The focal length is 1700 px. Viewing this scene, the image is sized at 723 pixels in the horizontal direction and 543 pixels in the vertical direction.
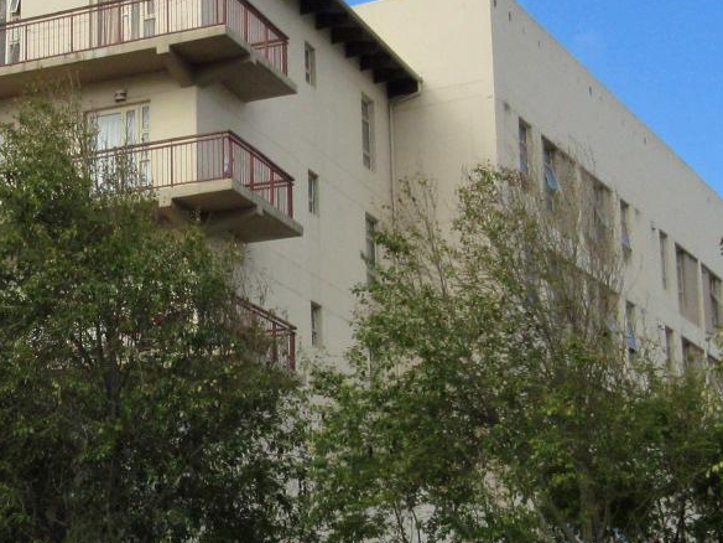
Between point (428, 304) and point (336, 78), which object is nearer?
point (428, 304)

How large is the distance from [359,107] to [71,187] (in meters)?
14.4

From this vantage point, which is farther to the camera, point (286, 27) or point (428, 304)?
point (286, 27)

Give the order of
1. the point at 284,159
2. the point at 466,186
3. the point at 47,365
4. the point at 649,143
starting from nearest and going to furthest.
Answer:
the point at 47,365
the point at 466,186
the point at 284,159
the point at 649,143

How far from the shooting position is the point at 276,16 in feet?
105

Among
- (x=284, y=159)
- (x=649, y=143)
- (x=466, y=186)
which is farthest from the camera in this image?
(x=649, y=143)

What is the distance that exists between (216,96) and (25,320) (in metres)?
9.79

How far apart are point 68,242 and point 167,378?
2166 mm

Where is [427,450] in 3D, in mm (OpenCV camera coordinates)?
(818, 2294, 22293)

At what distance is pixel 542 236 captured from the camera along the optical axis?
78.8ft

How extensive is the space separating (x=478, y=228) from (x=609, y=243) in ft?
6.65

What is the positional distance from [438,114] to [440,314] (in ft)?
45.1

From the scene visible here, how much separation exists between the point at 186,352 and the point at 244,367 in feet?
2.51

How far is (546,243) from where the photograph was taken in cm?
2398

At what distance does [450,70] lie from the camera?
36.4 meters

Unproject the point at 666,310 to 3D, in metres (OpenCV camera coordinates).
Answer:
(7.40, 0.99, 44.29)

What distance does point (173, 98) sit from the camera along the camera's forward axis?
28833 millimetres

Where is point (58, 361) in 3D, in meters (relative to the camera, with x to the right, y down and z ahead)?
(-3.69, 1.10, 20.65)

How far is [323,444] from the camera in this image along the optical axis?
73.8 feet

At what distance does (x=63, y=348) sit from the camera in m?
20.6

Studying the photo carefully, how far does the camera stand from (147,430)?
20495mm

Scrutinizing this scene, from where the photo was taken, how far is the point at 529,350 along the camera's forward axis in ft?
76.3

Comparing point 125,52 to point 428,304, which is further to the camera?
point 125,52
